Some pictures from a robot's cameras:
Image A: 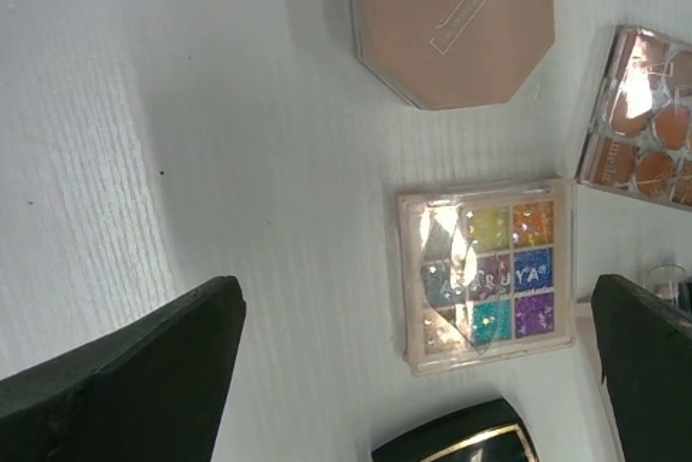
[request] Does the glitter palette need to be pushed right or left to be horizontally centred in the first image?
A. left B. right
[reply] A
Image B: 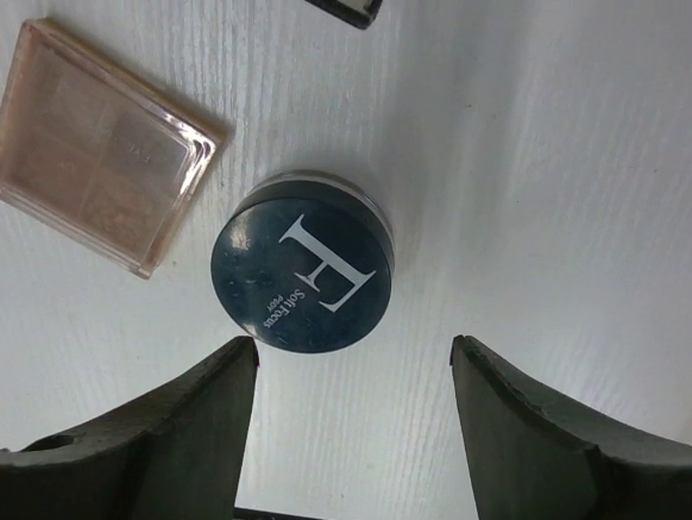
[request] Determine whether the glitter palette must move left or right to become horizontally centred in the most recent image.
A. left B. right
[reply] B
